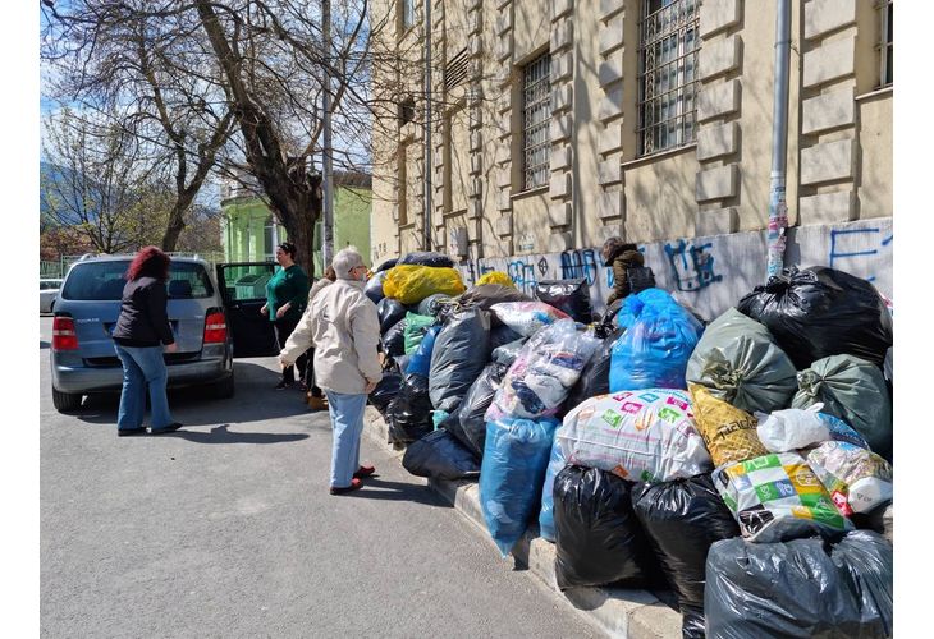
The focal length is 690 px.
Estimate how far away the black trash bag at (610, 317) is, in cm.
459.2
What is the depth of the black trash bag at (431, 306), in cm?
685.0
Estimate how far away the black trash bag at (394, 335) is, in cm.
666.0
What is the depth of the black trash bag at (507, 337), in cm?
530.1
